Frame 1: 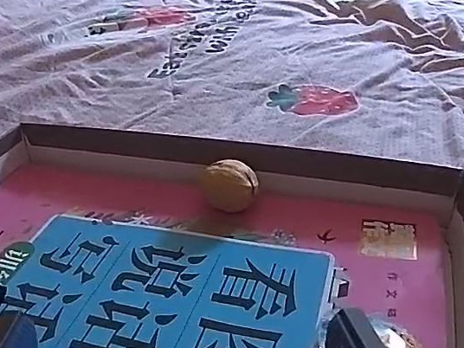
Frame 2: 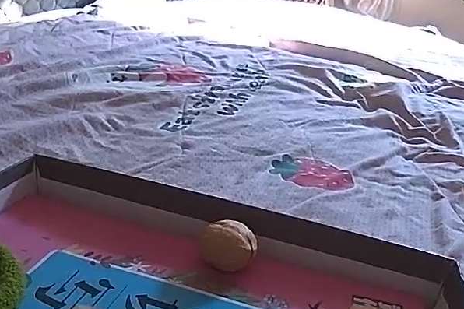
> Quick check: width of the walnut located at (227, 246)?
That'd be about 3.6 cm.
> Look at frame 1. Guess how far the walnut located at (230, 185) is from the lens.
Roughly 30.0 cm from the viewpoint.
